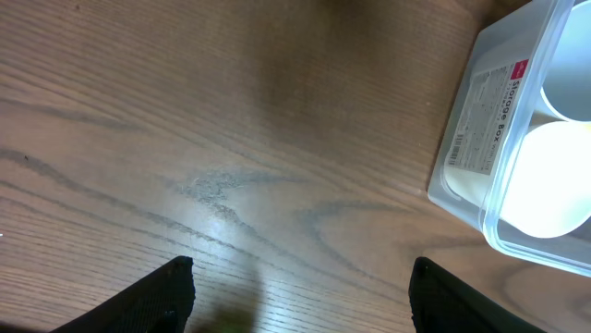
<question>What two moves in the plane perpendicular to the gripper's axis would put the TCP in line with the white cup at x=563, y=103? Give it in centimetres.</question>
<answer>Move the gripper 18.1 centimetres to the right and 2.3 centimetres up.</answer>
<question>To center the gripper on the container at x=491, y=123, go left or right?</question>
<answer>Right, I think.</answer>
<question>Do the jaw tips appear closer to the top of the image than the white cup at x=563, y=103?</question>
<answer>Nope.</answer>
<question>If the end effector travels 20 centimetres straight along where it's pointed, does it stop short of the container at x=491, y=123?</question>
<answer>nope</answer>
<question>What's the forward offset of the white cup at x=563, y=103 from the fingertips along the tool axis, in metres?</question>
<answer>0.133 metres forward.</answer>
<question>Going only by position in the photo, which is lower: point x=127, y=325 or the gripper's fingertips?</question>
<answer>Point x=127, y=325 is lower in the photo.</answer>
